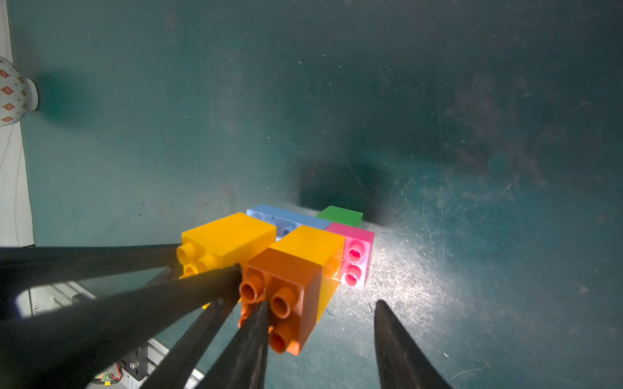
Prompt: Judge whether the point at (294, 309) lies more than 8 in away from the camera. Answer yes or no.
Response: no

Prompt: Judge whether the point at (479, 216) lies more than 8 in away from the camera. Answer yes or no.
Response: no

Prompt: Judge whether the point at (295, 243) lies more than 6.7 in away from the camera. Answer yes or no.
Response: no

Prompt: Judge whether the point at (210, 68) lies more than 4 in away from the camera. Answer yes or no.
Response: yes

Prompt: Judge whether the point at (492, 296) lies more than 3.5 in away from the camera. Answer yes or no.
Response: yes

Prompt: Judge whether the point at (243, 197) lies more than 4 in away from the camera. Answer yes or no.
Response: yes

